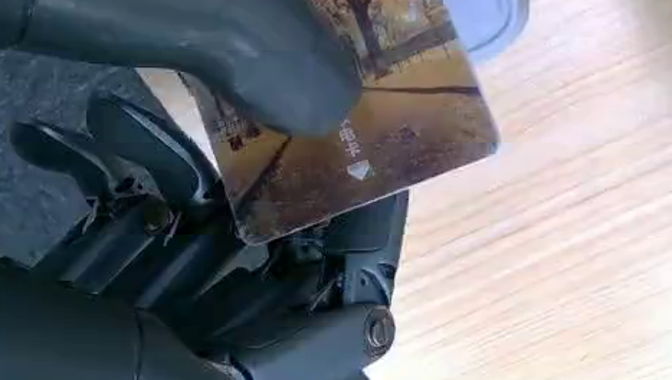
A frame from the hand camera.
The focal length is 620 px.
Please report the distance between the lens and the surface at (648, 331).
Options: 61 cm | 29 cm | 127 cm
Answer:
29 cm
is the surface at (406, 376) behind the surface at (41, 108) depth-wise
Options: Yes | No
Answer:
No
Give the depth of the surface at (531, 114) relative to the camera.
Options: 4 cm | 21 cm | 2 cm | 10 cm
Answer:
21 cm
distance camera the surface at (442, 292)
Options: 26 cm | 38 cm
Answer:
26 cm
